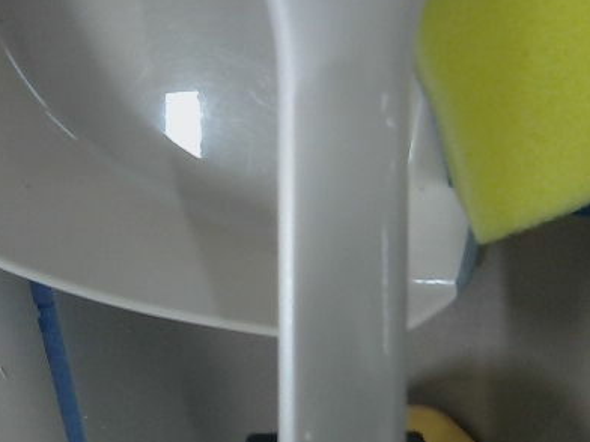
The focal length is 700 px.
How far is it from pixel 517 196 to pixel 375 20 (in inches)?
1.94

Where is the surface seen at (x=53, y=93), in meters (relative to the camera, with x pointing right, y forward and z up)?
(-0.075, 0.217, 0.040)

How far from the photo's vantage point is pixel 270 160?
19.8 cm

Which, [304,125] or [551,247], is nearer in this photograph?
[304,125]

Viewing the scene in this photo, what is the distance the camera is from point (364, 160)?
0.382ft

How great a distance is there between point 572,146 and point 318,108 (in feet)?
0.17

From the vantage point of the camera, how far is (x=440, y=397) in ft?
0.71

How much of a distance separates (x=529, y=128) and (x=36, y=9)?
5.89 inches

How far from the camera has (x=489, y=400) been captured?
8.22 inches

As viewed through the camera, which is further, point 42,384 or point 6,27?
point 42,384

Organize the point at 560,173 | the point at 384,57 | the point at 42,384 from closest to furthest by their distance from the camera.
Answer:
the point at 384,57, the point at 560,173, the point at 42,384

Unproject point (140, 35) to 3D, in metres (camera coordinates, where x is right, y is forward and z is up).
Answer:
(-0.044, 0.200, 0.054)

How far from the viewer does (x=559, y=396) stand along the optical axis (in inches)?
7.85

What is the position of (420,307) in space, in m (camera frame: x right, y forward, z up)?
(0.035, 0.193, -0.024)

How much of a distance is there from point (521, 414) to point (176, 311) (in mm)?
107

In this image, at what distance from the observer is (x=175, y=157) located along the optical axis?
21.0cm

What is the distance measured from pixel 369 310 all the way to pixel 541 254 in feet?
0.28

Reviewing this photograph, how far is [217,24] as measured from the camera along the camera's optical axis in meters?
0.19

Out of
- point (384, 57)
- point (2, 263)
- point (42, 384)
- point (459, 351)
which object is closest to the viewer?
point (384, 57)

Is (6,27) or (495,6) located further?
(6,27)

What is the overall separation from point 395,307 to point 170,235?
0.10 m

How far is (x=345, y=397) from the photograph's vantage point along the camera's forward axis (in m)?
0.12

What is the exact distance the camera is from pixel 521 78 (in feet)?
0.43
